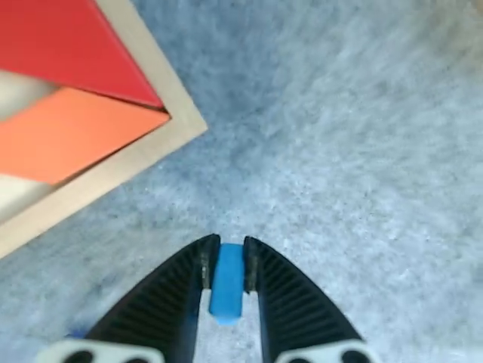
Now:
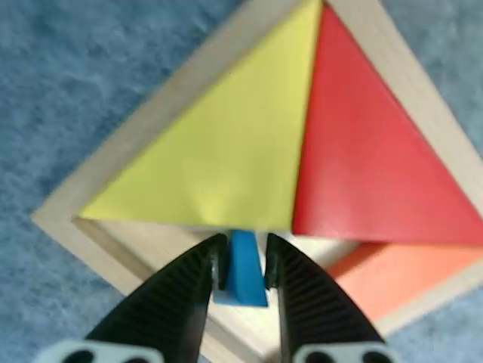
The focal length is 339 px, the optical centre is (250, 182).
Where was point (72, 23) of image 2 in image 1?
out of view
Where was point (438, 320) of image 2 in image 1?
[144, 208]
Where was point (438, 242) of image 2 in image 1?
[107, 92]
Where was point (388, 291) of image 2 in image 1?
[64, 146]
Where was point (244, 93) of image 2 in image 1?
out of view
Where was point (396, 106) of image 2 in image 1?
out of view
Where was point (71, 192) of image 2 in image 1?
out of view
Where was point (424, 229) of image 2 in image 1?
[90, 73]
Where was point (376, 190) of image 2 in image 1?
[37, 19]
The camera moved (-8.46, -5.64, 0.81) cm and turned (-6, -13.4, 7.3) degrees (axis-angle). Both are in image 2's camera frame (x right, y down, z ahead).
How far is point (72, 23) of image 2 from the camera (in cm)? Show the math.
Match in image 1: out of view, so can't triangulate
Estimated depth ≈ 9.8 cm
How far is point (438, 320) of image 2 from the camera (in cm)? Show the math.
Match in image 1: (144, 208)
Lens distortion: small
With the camera's turn undone = (144, 208) rotated by (6, 13.4, -7.3) degrees = (228, 180)
Parallax in x = 228 − 438 = -210 px
Pixels from centre = 228 − 250 = -22 px
Depth = (focal length × move right − pixels from centre × move ahead) / parallax = (339 × (-8.46) − (-22) × 0.81) / (-210) = (-2867.94 − (-17.82)) / (-210) = -2850.12 / (-210) = 13.6 cm
